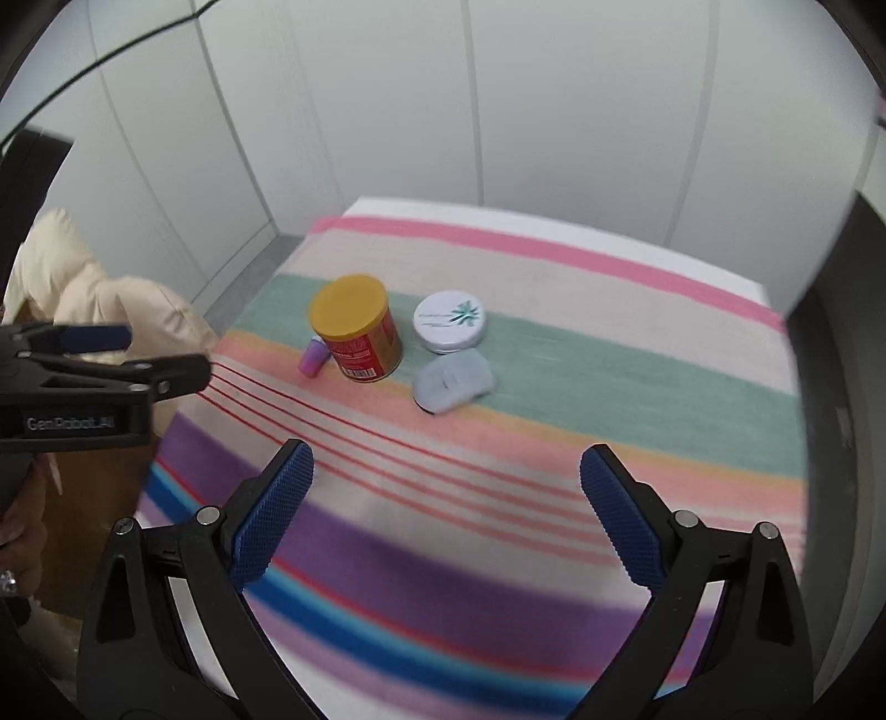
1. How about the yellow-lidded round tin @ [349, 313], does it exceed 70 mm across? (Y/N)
N
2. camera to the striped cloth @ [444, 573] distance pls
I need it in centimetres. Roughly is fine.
17 cm
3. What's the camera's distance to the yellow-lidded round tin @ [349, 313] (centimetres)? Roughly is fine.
21 cm
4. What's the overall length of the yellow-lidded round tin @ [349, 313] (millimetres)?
78 mm
